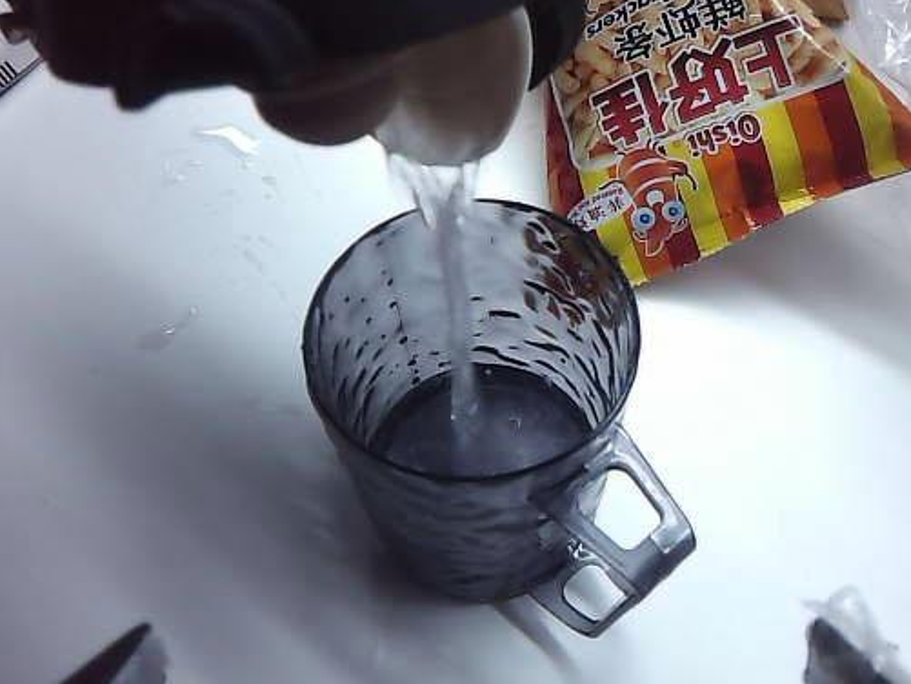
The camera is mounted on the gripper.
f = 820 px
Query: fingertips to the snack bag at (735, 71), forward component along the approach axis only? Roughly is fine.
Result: 0.24 m ahead.
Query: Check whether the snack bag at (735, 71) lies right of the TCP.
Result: yes
